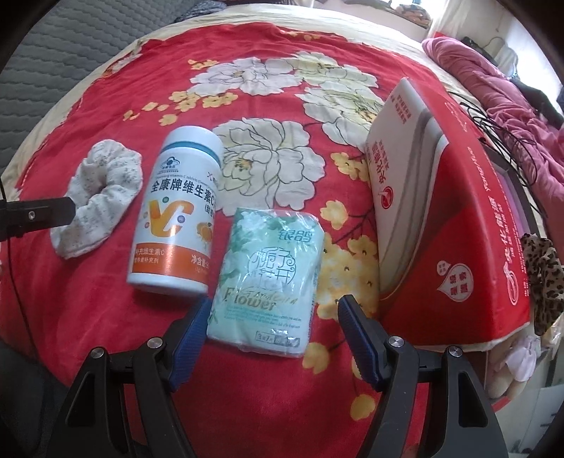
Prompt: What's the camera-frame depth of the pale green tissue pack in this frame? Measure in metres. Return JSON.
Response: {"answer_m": 0.107}

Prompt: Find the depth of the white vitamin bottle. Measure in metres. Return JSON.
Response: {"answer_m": 0.106}

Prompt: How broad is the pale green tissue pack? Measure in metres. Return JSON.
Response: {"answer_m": 0.051}

